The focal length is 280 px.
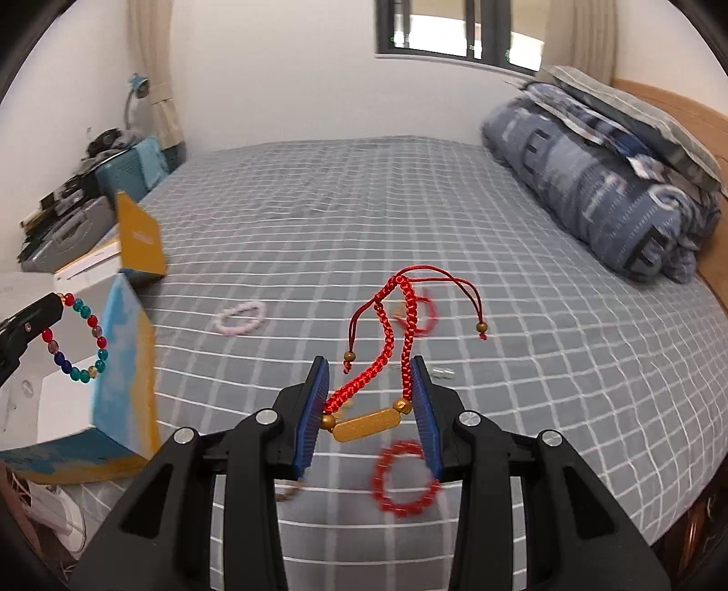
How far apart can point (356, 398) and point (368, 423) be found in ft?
0.61

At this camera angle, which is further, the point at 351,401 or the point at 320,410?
the point at 351,401

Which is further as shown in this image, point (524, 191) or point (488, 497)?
point (524, 191)

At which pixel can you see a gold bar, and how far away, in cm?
(366, 423), 10.8 cm

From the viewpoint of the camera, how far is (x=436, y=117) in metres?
0.98

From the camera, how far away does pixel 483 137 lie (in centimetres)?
100.7

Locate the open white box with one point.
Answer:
(55, 391)

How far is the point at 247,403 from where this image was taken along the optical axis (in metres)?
0.28

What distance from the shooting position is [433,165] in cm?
87.8

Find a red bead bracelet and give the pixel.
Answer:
(405, 478)

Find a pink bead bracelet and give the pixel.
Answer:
[241, 316]

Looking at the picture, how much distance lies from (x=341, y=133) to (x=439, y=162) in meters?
0.46

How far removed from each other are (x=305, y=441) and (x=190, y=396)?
293 mm

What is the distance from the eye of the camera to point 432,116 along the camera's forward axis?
980 millimetres

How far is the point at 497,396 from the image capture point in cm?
28.0

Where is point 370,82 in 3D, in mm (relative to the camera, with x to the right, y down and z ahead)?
(-3, -865, 894)

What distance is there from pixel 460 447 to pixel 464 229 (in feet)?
1.91

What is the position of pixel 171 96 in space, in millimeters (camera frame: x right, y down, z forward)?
(-953, -953, 811)

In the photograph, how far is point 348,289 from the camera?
424mm

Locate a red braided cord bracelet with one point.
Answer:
(387,346)

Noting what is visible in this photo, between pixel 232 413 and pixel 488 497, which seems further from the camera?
pixel 232 413

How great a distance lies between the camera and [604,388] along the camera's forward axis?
10.30 inches
